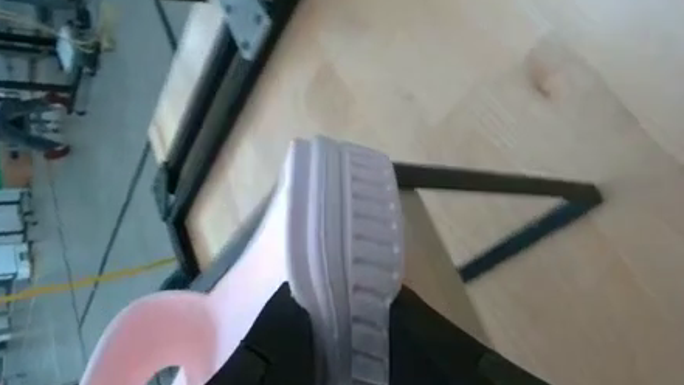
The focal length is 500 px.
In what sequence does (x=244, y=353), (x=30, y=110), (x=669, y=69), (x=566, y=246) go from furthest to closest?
(x=30, y=110)
(x=566, y=246)
(x=669, y=69)
(x=244, y=353)

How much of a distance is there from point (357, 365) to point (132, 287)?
3.51 metres

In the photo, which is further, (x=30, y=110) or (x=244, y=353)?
(x=30, y=110)

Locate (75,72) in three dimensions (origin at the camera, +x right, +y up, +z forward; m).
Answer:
(-2.123, 0.954, 3.862)

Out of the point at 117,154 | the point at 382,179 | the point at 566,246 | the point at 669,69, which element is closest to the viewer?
the point at 382,179

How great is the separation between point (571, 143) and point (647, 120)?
0.122ft

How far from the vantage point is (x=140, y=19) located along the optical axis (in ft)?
10.25

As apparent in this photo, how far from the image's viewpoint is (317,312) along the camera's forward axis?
0.294 feet

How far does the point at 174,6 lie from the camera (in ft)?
8.93

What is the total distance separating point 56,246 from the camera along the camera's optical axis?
5057 millimetres

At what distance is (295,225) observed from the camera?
0.10 metres

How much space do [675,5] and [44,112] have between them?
496.7 centimetres

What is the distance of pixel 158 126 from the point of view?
0.73 metres

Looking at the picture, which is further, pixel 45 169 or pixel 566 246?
pixel 45 169

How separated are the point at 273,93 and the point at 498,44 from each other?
0.25 meters

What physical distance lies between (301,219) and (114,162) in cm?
389.4

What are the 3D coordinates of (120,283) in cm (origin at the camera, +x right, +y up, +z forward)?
(-157.3, -64.2, 341.0)

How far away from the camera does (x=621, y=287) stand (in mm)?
262

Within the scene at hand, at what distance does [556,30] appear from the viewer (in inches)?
11.26

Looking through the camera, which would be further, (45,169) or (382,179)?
(45,169)

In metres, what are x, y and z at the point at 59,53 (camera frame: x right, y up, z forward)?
(-2.250, 1.104, 3.861)

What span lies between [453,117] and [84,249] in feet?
15.36

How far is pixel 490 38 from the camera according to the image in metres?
0.32
